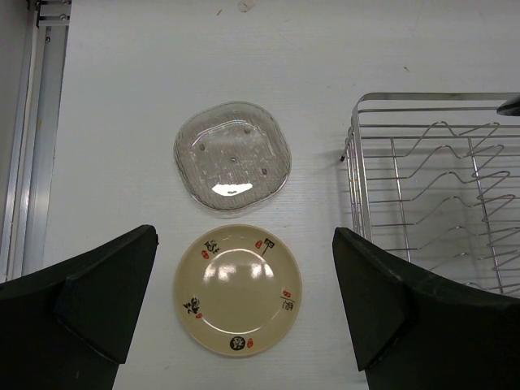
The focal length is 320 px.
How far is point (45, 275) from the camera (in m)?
0.09
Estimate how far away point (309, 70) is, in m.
0.47
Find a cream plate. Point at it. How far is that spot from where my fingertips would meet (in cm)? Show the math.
Where the fingertips would meet: at (242, 234), depth ≈ 14.9 cm
Cream plate: at (237, 288), depth ≈ 38.8 cm
Ahead = object depth - fingertip depth = 38.8 - 14.9 = 23.9 cm
Right of the fingertips ≈ -1.4 cm
Down from the fingertips ≈ 9.3 cm
Total distance = sqrt(ahead^2 + right^2 + down^2) = sqrt(23.9^2 + (-1.4)^2 + 9.3^2) = 25.7 cm
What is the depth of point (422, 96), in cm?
34.4
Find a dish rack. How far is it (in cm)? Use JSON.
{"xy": [432, 158], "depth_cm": 44.6}
